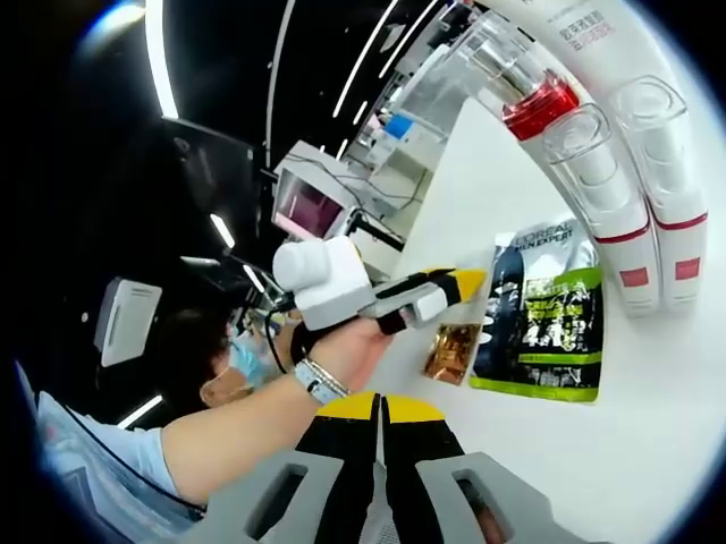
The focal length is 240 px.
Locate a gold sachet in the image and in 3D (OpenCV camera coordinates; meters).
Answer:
(454, 351), at (0.077, 0.069, 0.228)

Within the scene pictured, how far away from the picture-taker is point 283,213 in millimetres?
769

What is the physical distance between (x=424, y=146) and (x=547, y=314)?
2832 millimetres

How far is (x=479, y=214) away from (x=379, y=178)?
3061 mm

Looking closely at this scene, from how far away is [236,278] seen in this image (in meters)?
1.314

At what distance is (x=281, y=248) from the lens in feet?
0.575

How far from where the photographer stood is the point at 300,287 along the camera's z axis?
0.584 feet

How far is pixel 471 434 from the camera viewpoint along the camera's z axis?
0.505 ft

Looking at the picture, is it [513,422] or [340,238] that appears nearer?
[513,422]

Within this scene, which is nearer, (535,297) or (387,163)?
(535,297)

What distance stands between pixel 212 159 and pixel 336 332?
61.9 cm

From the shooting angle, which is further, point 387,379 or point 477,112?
point 477,112

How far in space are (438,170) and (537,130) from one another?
1.940 feet

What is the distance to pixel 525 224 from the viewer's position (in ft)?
0.694

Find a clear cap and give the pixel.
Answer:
(585, 150)

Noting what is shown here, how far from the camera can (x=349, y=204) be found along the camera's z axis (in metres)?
0.643

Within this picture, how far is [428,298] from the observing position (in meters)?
0.202

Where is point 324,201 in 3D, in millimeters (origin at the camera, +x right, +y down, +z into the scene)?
(-153, -235, 641)

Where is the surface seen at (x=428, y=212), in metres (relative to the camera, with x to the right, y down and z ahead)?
(0.108, -0.155, 0.499)

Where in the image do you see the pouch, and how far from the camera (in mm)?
[547, 323], 143 mm
